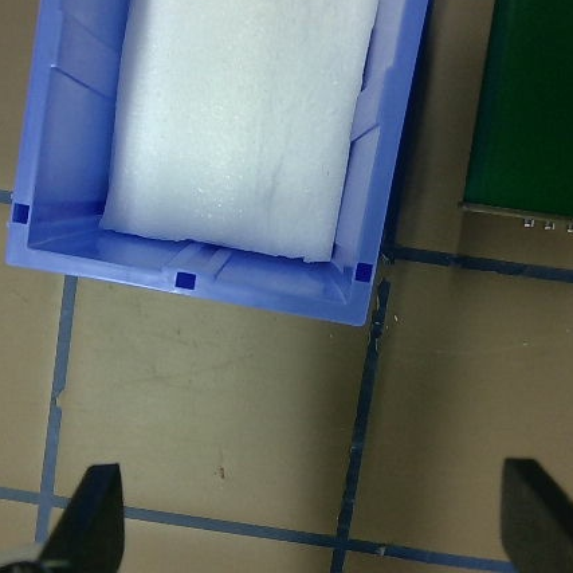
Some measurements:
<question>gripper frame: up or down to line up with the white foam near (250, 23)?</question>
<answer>Up</answer>
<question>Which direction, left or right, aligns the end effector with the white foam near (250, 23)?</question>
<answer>Left</answer>
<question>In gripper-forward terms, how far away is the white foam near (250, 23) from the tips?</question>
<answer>Approximately 0.292 m</answer>
